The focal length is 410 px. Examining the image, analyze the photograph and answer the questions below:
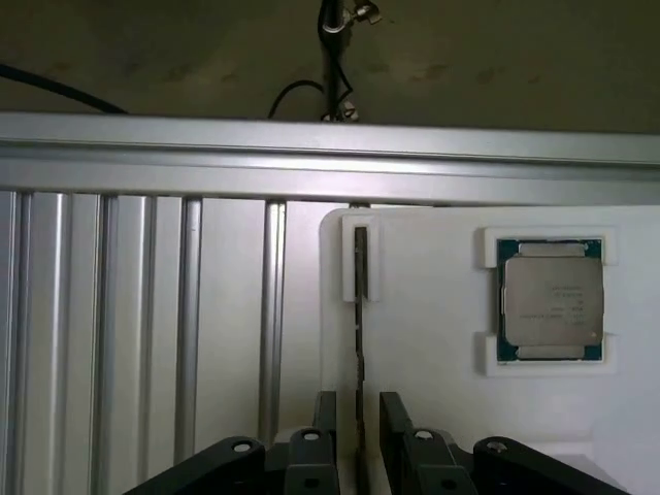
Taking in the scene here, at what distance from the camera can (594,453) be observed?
18.0 cm

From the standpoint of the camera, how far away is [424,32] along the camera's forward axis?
1.076 meters

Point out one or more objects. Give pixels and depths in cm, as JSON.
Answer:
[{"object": "ram", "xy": [359, 309], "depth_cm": 16.1}, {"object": "ribbed metal table", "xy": [124, 329], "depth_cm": 19.0}, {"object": "white tray", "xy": [433, 361], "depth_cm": 18.3}, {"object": "square silver chip", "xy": [549, 300], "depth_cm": 17.0}]

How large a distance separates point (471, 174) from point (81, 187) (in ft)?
0.607

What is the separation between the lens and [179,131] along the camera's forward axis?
0.629 feet

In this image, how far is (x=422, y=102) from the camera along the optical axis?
41.96 inches

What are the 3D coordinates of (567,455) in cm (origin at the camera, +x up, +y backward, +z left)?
(-8.9, -17.5, -10.4)

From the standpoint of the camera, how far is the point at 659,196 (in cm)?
19.0

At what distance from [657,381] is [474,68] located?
1.071m

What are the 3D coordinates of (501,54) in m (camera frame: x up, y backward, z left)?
(0.529, -1.074, -0.461)

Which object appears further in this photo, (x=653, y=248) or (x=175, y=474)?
(x=653, y=248)

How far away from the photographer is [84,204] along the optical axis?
0.191 m

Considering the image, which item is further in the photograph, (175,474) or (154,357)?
(154,357)

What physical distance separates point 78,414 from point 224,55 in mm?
1073

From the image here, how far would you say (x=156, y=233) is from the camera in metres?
0.191

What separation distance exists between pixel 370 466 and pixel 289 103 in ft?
3.308

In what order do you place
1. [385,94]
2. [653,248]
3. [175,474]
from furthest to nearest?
[385,94], [653,248], [175,474]

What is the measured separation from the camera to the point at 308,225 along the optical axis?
0.626 ft
